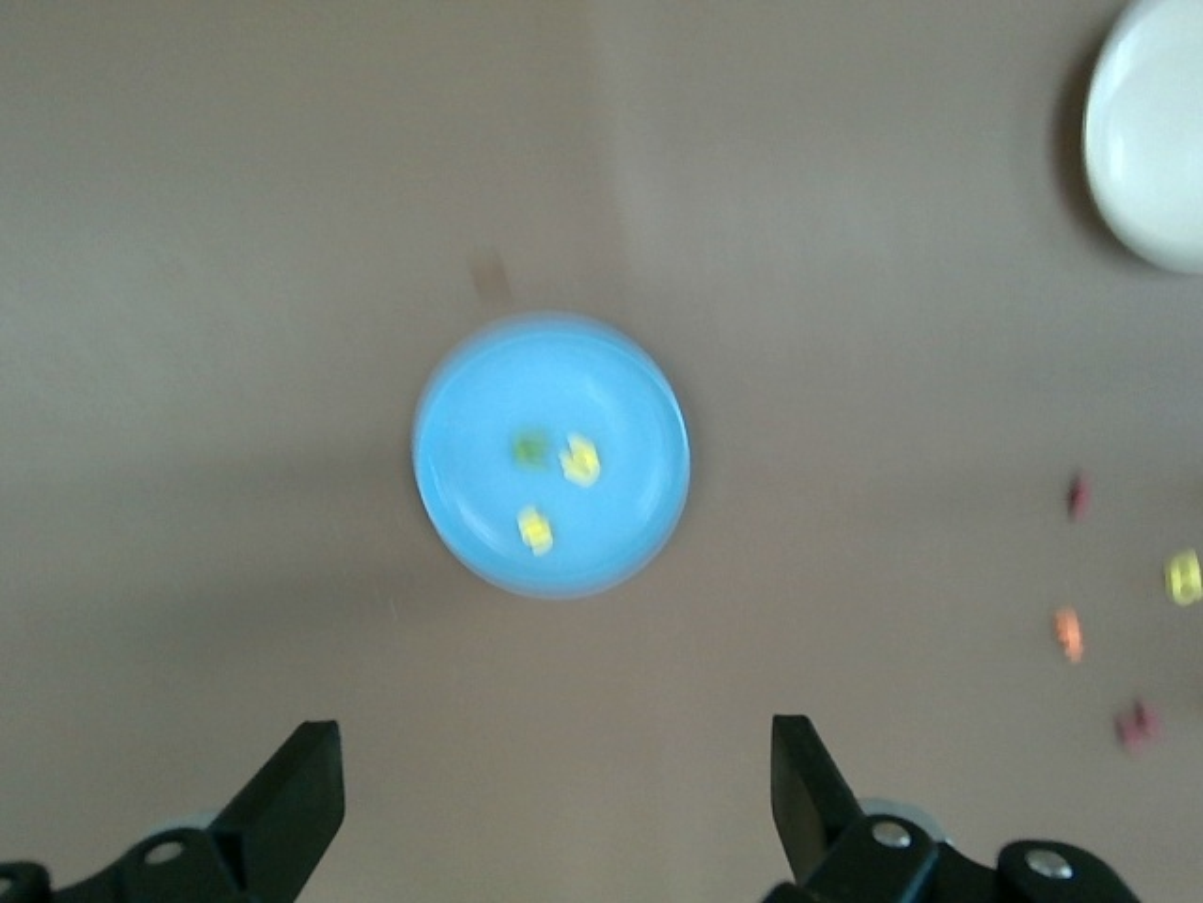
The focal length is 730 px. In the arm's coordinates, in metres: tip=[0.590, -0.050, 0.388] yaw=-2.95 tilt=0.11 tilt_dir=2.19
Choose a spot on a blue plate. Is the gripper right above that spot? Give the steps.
Blue plate: at (549, 427)
Going straight down, the gripper lands at: (570, 447)
Offset right in the image: about -0.015 m
Offset up in the image: about 0.015 m
Image right, in the arm's axes = (cos(yaw), sin(yaw)) = (cos(-2.95), sin(-2.95)) = (-0.982, -0.190)
Image up, in the arm's axes = (-sin(yaw), cos(yaw)) = (0.190, -0.982)
Move = offset right * image right + offset up * image up = -0.015 * (-0.982, -0.190) + 0.015 * (0.190, -0.982) = (0.018, -0.012) m
Target = tip + move = (0.590, -0.050) + (0.018, -0.012) = (0.608, -0.062) m
Length of the move = sqrt(0.018^2 + (-0.012)^2) = 0.022 m
Lined up (within 0.02 m)? 0.022 >= 0.02, so no
